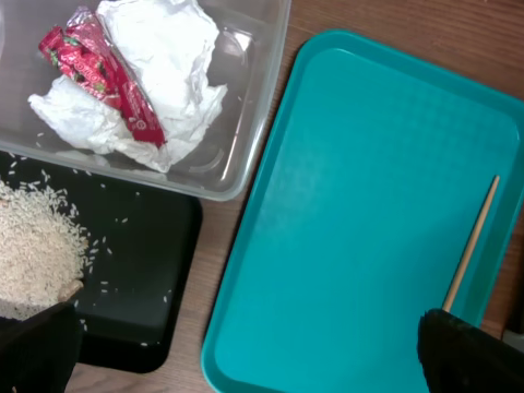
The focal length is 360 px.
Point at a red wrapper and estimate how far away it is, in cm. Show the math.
Location: (79, 50)
Edge pixels: (65, 31), (160, 145)
Apparent size = sqrt((160 - 65)**2 + (145 - 31)**2) = 148 px
True size ~ 12.8 cm
Distance from the camera = focal length * true size / apparent size = 360 * 12.8 / 148 = 31.1 cm
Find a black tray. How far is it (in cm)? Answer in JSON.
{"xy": [130, 316], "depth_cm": 37.5}
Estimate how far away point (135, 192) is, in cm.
36.8
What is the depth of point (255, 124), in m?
0.283
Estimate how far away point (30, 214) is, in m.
0.354
